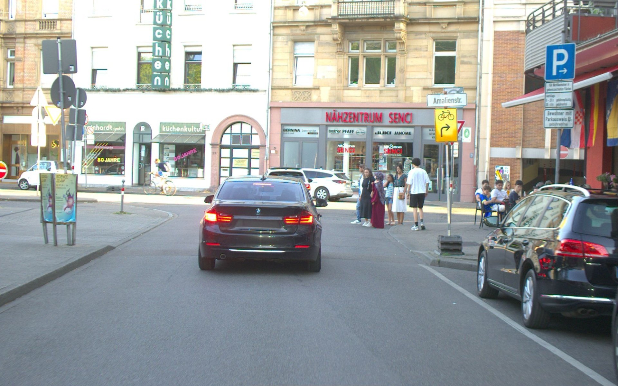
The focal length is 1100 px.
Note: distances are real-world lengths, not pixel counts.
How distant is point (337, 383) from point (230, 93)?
49268 mm

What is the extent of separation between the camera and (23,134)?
62.5 meters

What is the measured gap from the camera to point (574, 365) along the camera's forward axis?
9385 millimetres

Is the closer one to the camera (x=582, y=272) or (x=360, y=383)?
(x=360, y=383)

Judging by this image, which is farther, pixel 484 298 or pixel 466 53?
pixel 466 53

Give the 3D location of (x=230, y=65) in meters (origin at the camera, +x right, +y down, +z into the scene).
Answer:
(-3.92, -6.31, 56.61)

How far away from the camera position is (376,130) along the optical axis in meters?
53.8

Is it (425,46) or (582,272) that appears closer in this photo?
(582,272)

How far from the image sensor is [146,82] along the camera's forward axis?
5857cm

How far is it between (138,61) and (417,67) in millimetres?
15429

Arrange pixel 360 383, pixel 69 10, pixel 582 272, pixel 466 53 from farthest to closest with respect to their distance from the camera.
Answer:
1. pixel 69 10
2. pixel 466 53
3. pixel 582 272
4. pixel 360 383

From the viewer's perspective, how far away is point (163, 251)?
19925mm

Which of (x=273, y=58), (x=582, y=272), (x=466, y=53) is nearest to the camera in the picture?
(x=582, y=272)

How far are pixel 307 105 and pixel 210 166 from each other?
7.41 m

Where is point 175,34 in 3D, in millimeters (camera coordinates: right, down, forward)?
(-6740, -7878, 56720)

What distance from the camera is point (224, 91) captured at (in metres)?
56.6

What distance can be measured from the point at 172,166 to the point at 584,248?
1579 inches

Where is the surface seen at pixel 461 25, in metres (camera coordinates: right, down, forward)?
(7.29, -7.67, 51.93)

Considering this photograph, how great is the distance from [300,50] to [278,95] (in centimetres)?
250

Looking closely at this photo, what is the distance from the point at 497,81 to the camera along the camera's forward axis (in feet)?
168

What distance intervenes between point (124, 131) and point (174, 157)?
330cm

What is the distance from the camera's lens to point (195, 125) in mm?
57442

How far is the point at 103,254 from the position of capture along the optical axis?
1832cm
